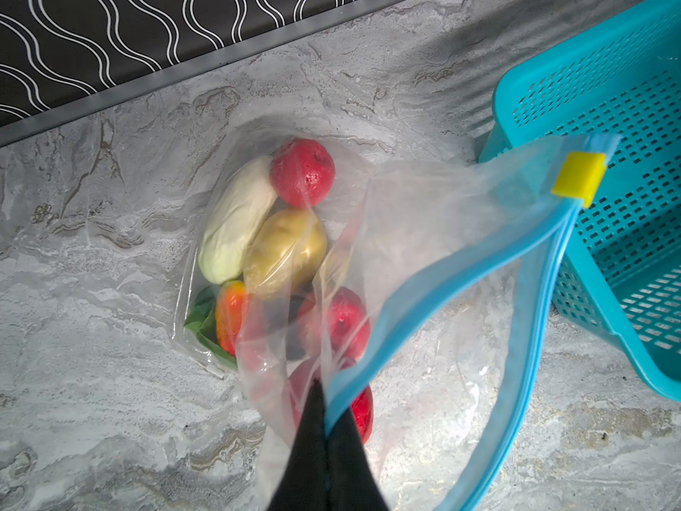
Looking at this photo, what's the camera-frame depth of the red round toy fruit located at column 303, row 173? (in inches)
10.2 inches.
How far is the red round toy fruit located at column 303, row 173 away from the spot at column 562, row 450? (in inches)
Just about 14.6 inches.
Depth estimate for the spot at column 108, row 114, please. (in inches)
Somewhere near 12.2 inches.
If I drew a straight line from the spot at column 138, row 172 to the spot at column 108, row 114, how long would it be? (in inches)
Straight line: 3.0 inches.
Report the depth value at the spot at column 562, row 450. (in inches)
Estimated at 12.3 inches.
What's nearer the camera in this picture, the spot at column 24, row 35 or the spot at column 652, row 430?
The spot at column 24, row 35, I think.
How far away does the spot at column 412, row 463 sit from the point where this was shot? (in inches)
Somewhere near 11.9 inches.
